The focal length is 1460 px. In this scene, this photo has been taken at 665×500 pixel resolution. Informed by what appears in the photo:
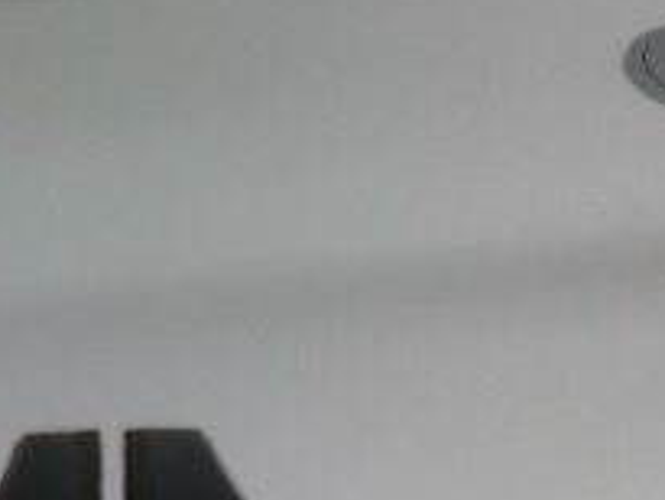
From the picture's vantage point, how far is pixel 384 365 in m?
0.401

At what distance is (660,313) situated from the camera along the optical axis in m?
0.425

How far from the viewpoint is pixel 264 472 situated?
0.368 m

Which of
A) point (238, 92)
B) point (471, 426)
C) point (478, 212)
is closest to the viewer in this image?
point (471, 426)

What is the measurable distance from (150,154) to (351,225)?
0.236ft

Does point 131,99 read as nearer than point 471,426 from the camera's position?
No

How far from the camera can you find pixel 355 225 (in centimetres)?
44.8

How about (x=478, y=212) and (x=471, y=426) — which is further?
(x=478, y=212)

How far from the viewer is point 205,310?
1.360ft

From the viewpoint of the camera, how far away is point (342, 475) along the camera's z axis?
0.370 m

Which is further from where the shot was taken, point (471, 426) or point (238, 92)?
point (238, 92)

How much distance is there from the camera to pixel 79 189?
457 millimetres

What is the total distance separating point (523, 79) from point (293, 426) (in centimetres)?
18.4

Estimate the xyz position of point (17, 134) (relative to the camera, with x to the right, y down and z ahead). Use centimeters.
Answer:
(-10.4, -3.8, 47.9)

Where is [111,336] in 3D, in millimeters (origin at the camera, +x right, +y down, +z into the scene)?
(-60, 24, 404)

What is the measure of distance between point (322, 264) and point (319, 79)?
99 mm

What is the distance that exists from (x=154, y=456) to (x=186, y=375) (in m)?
0.285

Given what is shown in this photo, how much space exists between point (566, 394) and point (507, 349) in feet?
0.067

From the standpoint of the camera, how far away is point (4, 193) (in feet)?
1.490

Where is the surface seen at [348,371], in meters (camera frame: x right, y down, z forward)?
(0.004, 0.032, 0.399)

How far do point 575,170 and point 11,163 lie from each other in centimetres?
17.7

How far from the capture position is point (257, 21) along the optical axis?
1.765 feet

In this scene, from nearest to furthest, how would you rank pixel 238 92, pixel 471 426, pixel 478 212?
1. pixel 471 426
2. pixel 478 212
3. pixel 238 92
